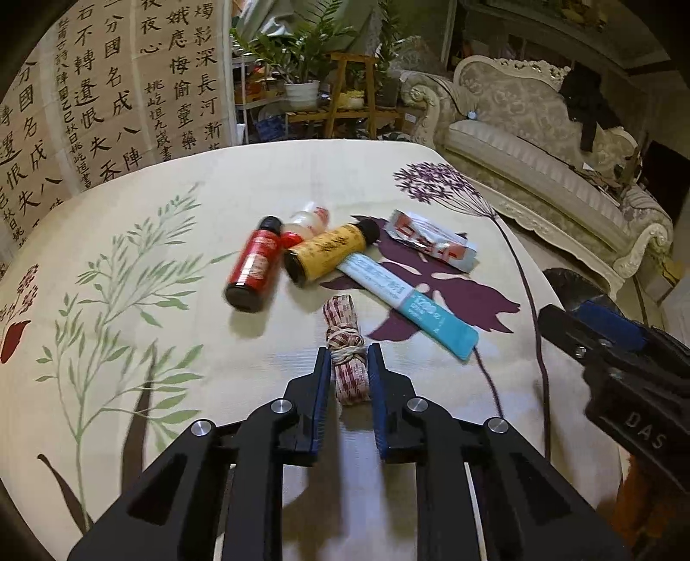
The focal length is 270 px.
To bring the cream floral cloth near column 215, row 181 to the middle of the view, should the image content be dragged right or left?
right
Which way would a fan aimed from the red bottle near column 252, row 269 at the teal tube push the air, right or left as seen by the camera?
right
Is the x-value of the small white bottle near column 308, row 220 larger than that of the crumpled red-and-white wrapper in the image?
no
Starting at the yellow bottle near column 327, row 253 and applying the offset to the crumpled red-and-white wrapper twice, on which side of the crumpled red-and-white wrapper do you land, right or left?
right
Suppose the red bottle near column 252, row 269 stays put and the teal tube gets nudged away from it. Seen from the camera, does the teal tube slide right or left?
right
